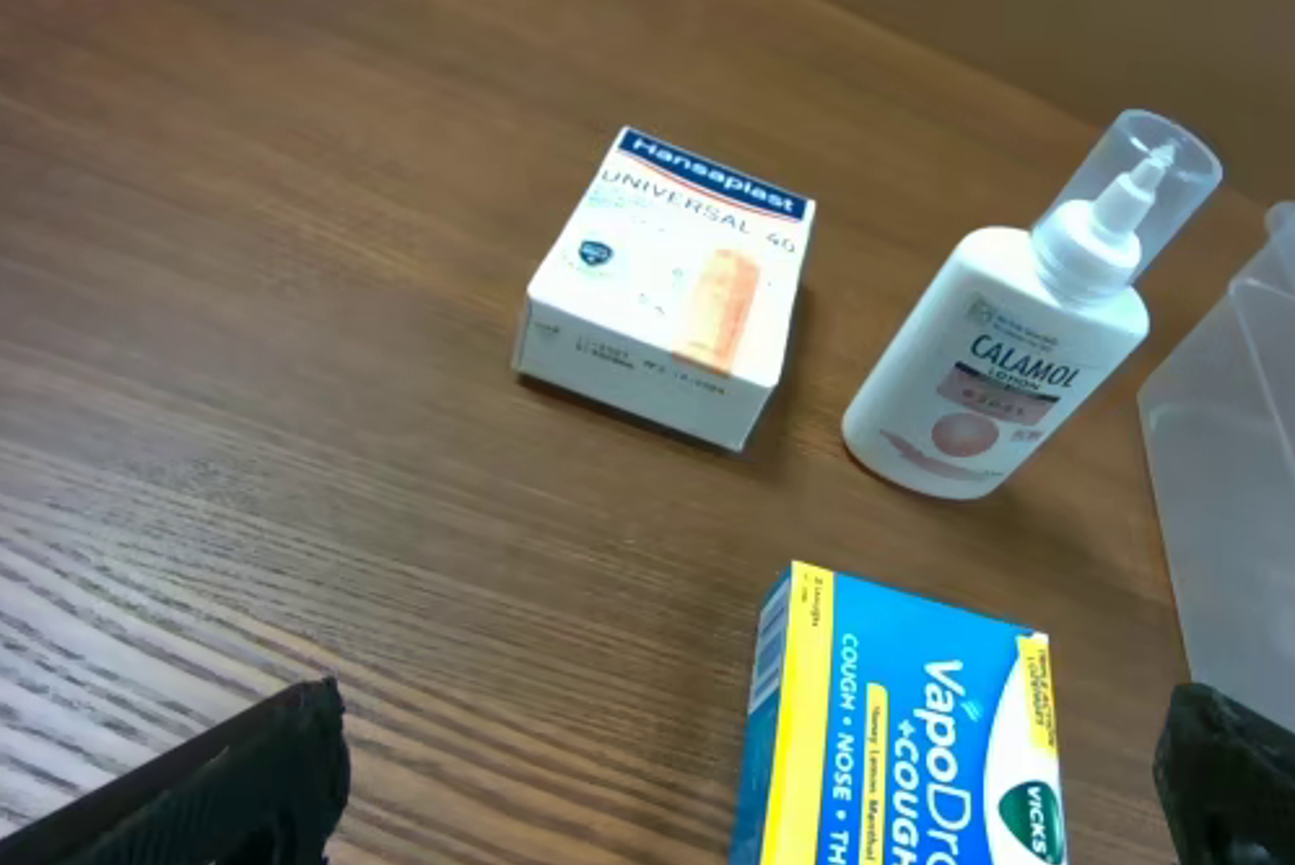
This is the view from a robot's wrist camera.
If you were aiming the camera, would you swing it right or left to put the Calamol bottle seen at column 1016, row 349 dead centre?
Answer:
right
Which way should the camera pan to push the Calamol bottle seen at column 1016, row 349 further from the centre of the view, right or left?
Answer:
left
